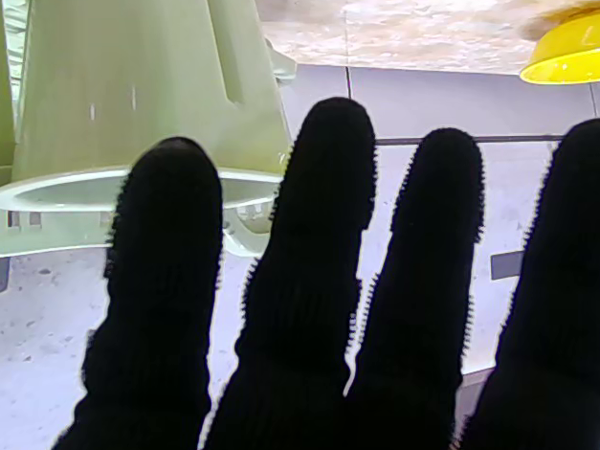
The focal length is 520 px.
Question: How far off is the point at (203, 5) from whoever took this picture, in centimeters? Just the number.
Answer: 21.1

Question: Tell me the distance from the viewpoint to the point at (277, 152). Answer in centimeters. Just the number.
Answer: 23.0

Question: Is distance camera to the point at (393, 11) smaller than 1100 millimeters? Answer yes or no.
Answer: yes

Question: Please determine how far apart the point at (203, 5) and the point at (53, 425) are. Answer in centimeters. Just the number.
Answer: 49.8

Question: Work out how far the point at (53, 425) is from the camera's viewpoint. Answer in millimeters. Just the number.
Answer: 570

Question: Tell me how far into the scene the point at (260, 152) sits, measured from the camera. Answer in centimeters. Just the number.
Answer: 21.7

